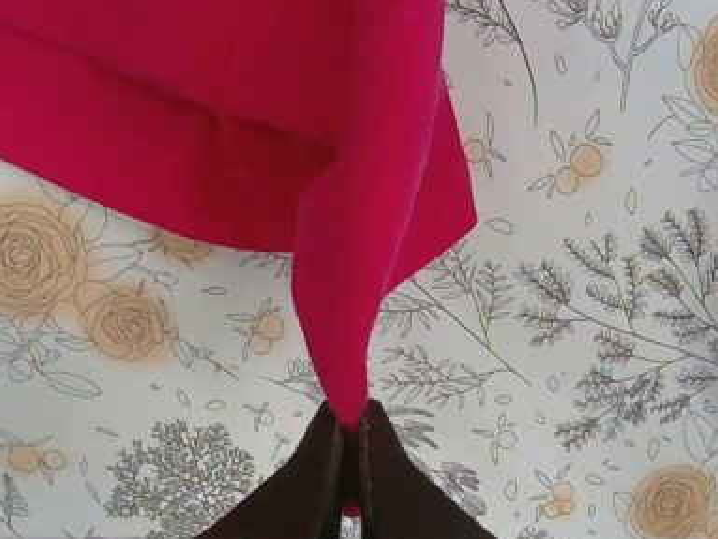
Tell which is farther away: point (x=675, y=241) or the cloth near (x=363, y=200). Point (x=675, y=241).
Tell which is farther away: point (x=544, y=506) or point (x=119, y=307). Point (x=544, y=506).
Tell which is farther away: point (x=275, y=46) or point (x=523, y=406). Point (x=523, y=406).
What's the distance from my viewpoint to point (x=688, y=49) in cm? 26.7 cm.
What's the range from the camera to point (x=517, y=70) in cm? 26.2 cm.
What is the true 3D distance from the cloth near (x=363, y=200) to point (x=675, y=241) in cm? 17.1 cm.
Roughly how far is point (x=275, y=46) from point (x=523, y=406) in the actual scene in cm? 16.5 cm.
Judging from the image, how far is point (x=517, y=70) from point (x=544, y=506) in cm? 17.7 cm.
